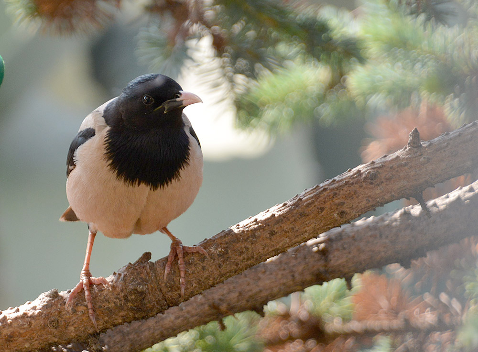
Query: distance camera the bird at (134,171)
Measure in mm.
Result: Approximately 384 mm.
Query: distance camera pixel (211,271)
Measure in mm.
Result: Approximately 367 mm.
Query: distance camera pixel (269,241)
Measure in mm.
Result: Approximately 361 mm.
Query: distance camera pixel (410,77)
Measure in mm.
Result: Approximately 389 mm.
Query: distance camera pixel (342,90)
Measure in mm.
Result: Approximately 447 mm.
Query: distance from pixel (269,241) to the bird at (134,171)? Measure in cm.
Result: Approximately 8.7 cm.
